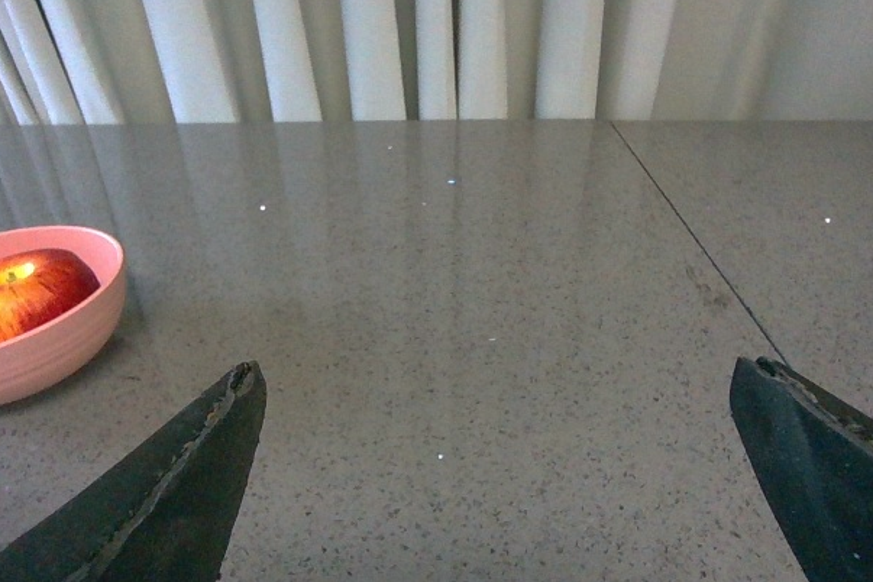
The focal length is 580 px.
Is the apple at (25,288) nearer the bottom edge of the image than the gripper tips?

Nope

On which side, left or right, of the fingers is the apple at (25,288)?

left

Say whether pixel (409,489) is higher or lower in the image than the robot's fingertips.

Lower

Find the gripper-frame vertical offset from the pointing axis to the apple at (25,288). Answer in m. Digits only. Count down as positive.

0.110

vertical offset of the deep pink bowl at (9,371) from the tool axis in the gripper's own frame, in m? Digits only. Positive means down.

0.129

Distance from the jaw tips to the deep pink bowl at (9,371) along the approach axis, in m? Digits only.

0.140

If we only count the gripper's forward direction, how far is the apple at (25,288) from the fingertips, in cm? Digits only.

18.4

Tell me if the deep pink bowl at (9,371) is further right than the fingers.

Nope

